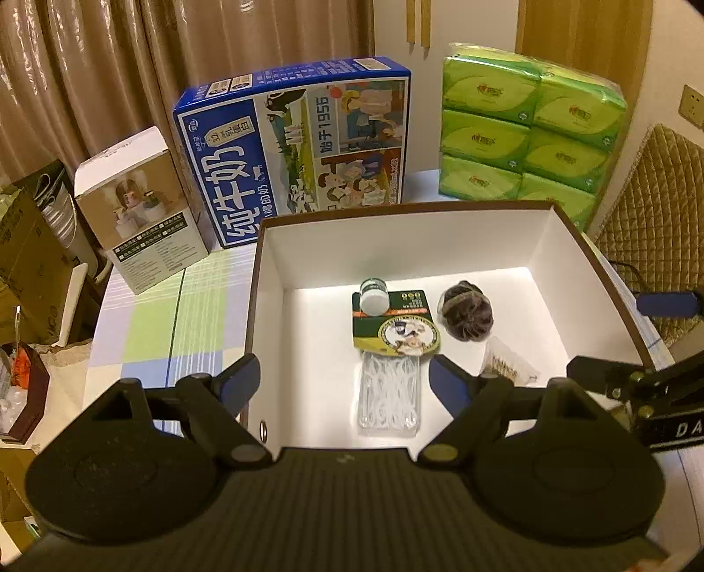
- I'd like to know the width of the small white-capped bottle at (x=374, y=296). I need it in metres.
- About 0.032m.
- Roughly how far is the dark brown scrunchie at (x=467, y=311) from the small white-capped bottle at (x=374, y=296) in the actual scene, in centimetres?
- About 10.1cm, straight-line.
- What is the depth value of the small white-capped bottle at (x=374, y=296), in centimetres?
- Roughly 35.1cm.
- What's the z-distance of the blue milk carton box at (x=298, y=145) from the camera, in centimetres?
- Its depth is about 37.2cm.
